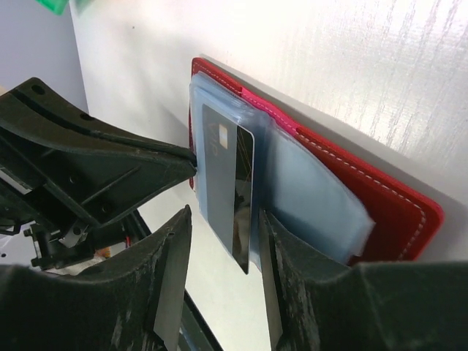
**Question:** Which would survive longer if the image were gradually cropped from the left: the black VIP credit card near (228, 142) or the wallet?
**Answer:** the wallet

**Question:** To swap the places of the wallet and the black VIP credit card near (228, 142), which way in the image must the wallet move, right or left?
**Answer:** left

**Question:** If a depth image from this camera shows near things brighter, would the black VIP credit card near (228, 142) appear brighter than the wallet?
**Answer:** no

